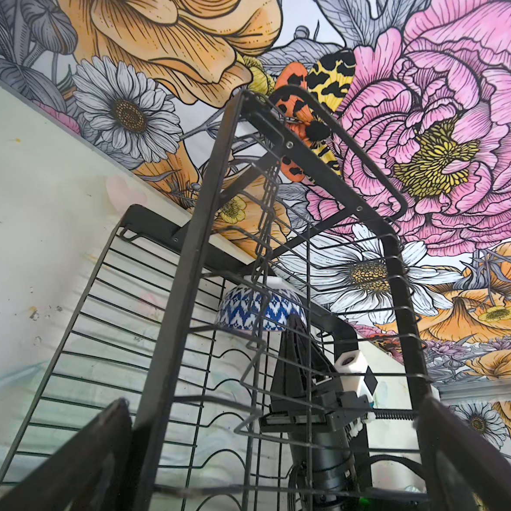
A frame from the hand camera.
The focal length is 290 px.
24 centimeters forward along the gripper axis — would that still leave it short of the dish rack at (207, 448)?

no

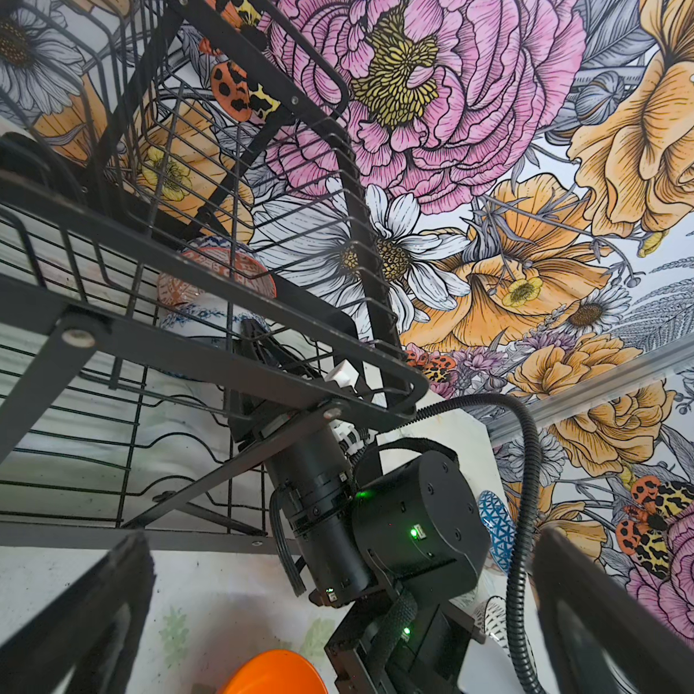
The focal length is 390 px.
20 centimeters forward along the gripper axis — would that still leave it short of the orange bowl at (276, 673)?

no

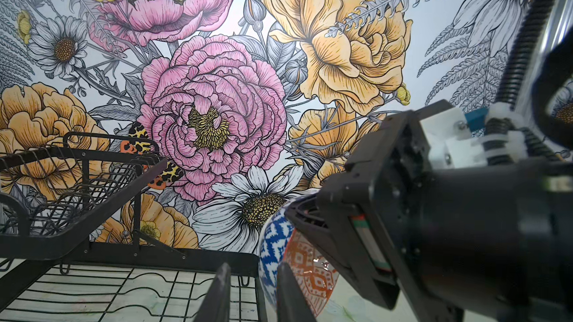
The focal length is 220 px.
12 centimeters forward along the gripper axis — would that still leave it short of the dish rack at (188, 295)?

yes

